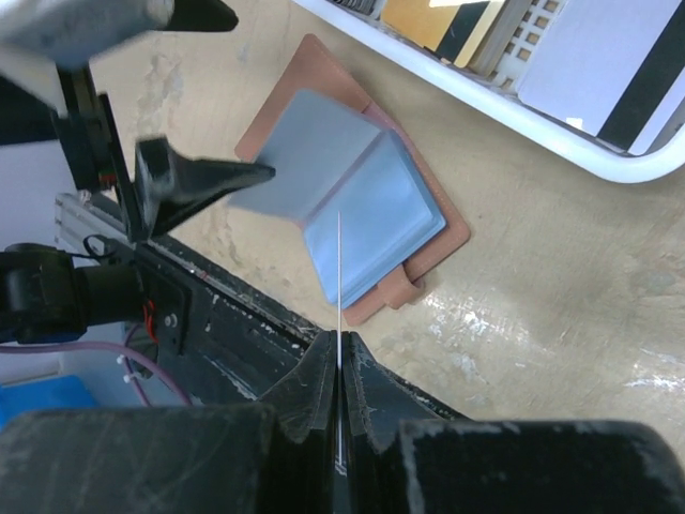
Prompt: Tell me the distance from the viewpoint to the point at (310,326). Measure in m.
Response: 0.342 m

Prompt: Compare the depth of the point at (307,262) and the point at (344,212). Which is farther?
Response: the point at (307,262)

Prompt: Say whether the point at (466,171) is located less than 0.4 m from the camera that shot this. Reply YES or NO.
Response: YES

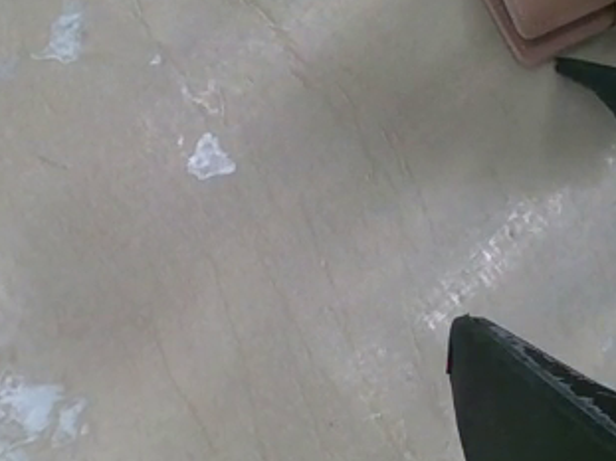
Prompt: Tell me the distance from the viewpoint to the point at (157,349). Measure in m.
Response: 0.312 m

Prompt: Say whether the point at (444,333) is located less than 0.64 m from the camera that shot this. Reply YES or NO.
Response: YES

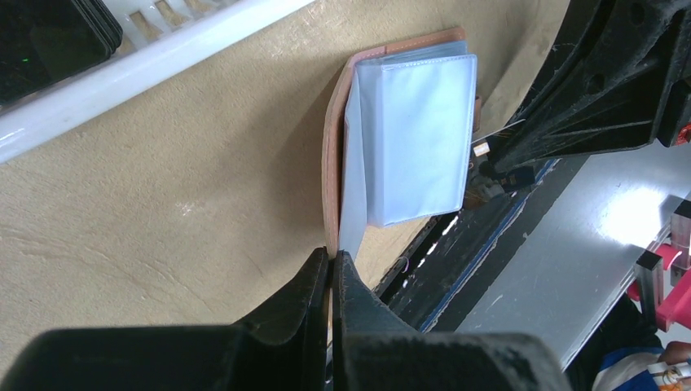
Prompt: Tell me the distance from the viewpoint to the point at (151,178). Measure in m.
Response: 0.146 m

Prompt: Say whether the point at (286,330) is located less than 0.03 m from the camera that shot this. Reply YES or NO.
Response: NO

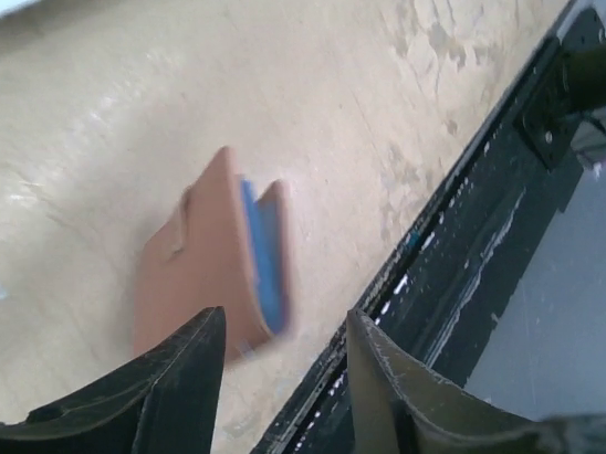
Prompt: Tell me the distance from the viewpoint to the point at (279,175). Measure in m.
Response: 0.318 m

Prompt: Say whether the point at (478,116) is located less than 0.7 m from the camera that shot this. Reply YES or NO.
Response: YES

